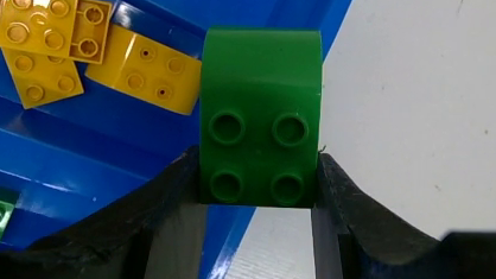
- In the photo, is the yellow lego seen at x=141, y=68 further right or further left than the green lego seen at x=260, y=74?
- Left
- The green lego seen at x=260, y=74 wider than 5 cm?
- Nope
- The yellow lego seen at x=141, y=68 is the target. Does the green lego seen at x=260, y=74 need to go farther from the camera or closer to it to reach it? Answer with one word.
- Farther
